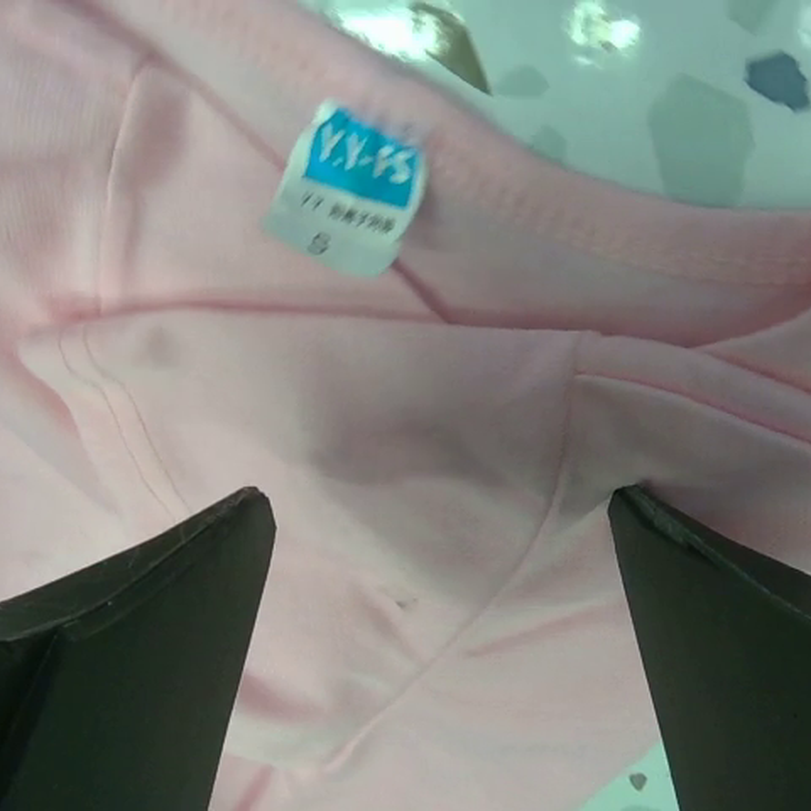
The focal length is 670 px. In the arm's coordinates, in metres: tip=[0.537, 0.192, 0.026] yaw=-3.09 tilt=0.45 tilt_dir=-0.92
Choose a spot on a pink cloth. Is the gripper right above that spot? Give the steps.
Pink cloth: at (119, 355)
Going straight down, the gripper lands at: (441, 491)
Gap right in the picture ≈ -0.082 m
Gap up in the picture ≈ 0.023 m
Picture right, in the arm's axes = (cos(yaw), sin(yaw)) = (cos(-3.09), sin(-3.09)) = (-0.999, -0.052)
Picture up, in the arm's axes = (-sin(yaw), cos(yaw)) = (0.052, -0.999)
Move = gap right × picture right + gap up × picture up = -0.082 × (-0.999, -0.052) + 0.023 × (0.052, -0.999) = (0.083, -0.019) m
Goal = tip + move = (0.537, 0.192) + (0.083, -0.019) = (0.620, 0.173) m
Distance to move = √(0.083² + (-0.019)²) = 0.085 m
Lined up (within 0.02 m)? 0.085 ≥ 0.02, so no
